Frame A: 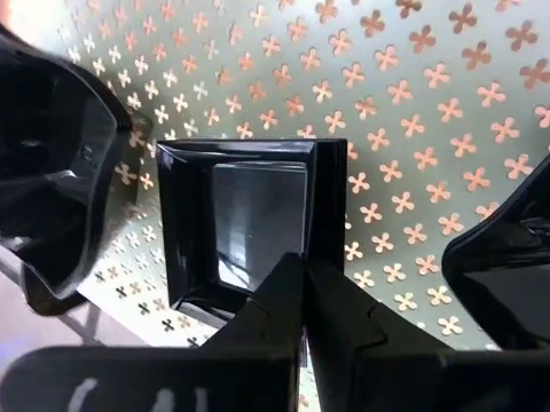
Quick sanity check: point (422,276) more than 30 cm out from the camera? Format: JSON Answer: {"value": false}
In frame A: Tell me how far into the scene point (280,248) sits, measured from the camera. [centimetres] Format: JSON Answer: {"value_cm": 12}
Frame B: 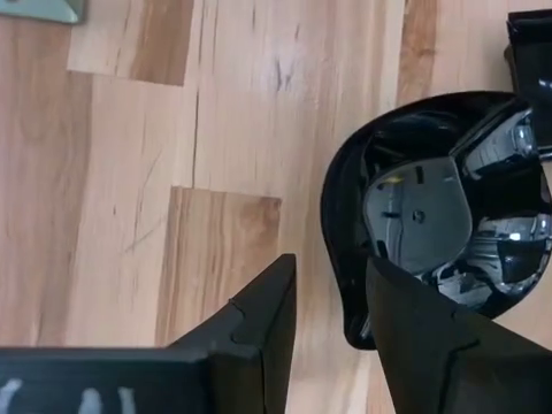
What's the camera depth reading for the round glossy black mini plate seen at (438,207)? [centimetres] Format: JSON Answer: {"value_cm": 13}
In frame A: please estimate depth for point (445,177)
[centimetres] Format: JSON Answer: {"value_cm": 12}
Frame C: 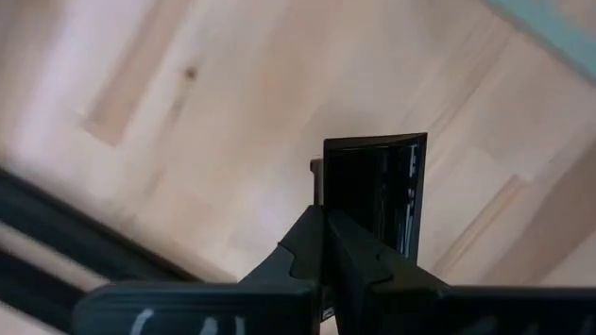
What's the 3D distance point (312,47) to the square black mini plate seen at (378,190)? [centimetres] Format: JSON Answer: {"value_cm": 10}
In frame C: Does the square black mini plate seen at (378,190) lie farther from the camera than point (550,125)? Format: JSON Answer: {"value": false}
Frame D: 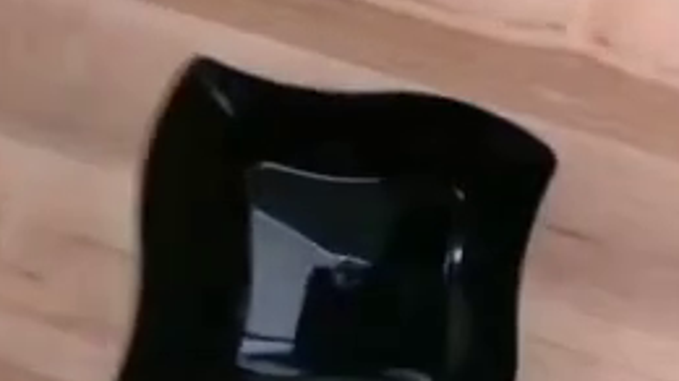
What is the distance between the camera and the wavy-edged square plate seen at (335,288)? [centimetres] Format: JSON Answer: {"value_cm": 22}
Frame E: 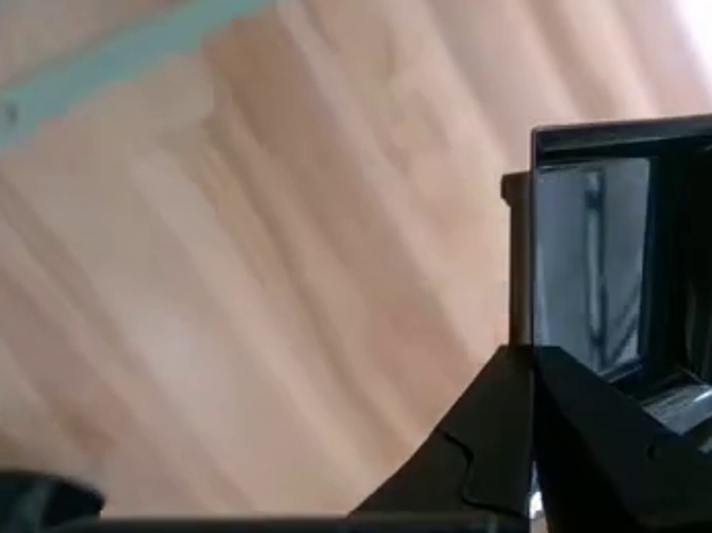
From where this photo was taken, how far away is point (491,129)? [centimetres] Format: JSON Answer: {"value_cm": 30}
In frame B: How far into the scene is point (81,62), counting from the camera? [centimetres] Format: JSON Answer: {"value_cm": 15}
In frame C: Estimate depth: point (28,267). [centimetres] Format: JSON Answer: {"value_cm": 19}
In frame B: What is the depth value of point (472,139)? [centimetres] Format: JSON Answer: {"value_cm": 13}
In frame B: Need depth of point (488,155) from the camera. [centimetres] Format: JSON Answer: {"value_cm": 13}
